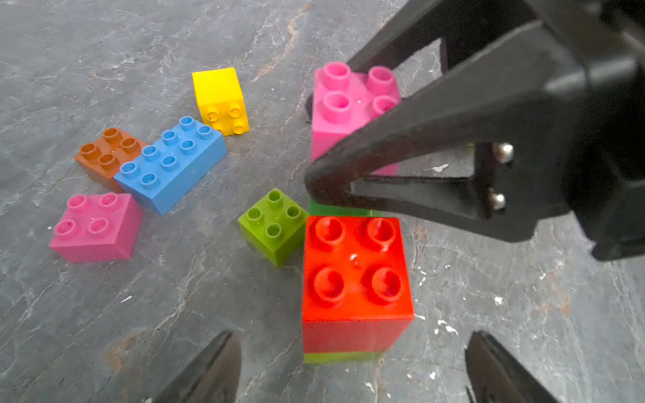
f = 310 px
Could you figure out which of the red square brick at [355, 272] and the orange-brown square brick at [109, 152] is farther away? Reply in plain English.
The orange-brown square brick, by depth.
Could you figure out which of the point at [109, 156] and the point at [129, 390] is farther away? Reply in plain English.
The point at [109, 156], by depth.
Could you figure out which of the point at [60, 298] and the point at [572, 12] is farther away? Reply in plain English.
The point at [60, 298], by depth.
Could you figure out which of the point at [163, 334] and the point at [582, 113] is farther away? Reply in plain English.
The point at [163, 334], by depth.
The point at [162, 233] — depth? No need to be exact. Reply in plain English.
It's roughly 208mm from the lens.
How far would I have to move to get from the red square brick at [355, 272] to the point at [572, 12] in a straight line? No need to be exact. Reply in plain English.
84mm
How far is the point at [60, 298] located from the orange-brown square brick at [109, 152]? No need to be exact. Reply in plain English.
~85mm
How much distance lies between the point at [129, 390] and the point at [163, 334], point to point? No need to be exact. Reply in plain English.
It comes to 24mm.
